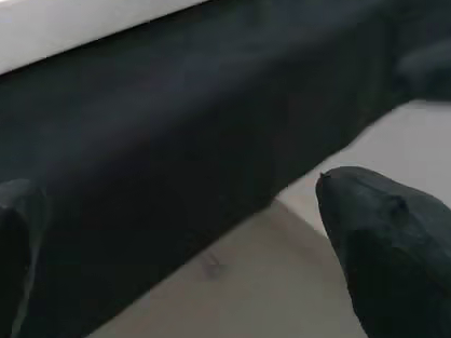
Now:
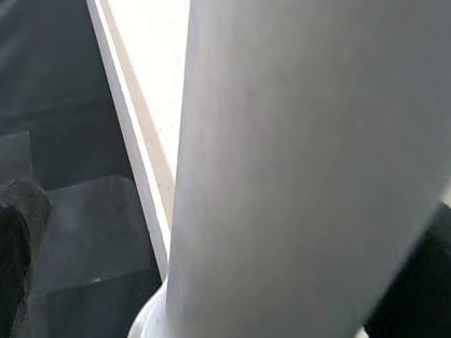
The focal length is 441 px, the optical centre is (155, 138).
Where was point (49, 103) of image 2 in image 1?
out of view
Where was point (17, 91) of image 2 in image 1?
out of view
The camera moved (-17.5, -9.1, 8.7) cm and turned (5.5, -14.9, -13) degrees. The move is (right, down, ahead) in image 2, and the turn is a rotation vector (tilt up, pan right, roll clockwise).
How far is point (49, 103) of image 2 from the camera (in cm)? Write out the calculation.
Match in image 1: out of view, so can't triangulate
Depth ≈ 28.2 cm
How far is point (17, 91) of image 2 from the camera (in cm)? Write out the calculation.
Match in image 1: out of view, so can't triangulate
Depth ≈ 29.5 cm
